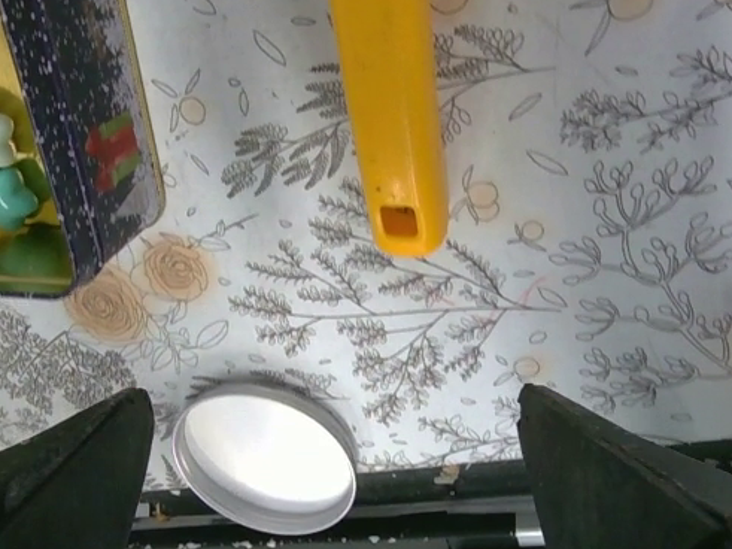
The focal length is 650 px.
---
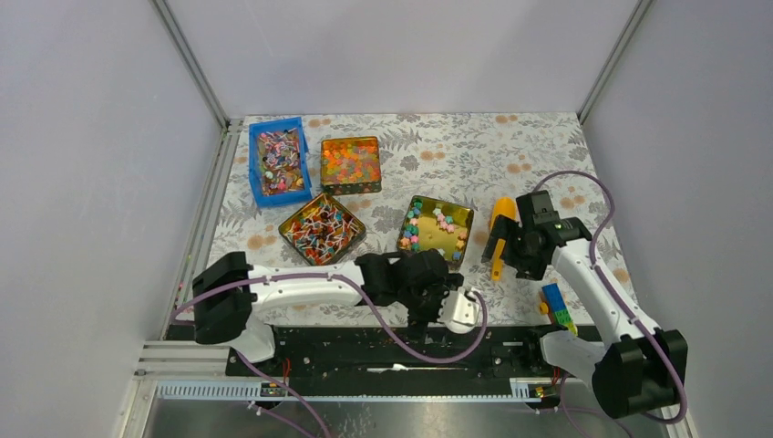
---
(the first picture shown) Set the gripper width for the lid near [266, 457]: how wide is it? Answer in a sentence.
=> Measured across, the lid near [266, 457] comes to 0.087 meters.
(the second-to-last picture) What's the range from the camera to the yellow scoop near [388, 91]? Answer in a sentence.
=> The yellow scoop near [388, 91] has a depth from the camera of 0.164 meters.
